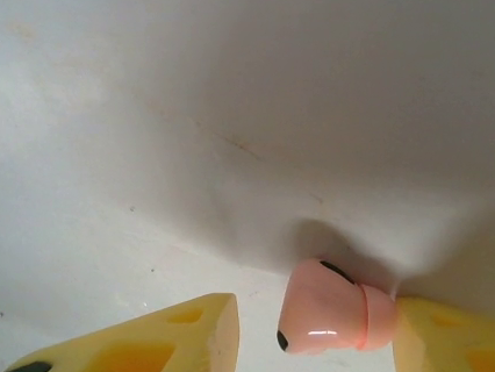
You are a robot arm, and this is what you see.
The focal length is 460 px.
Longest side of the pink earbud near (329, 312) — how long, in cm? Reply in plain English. Measured end to end, the pink earbud near (329, 312) is approximately 2.1cm.
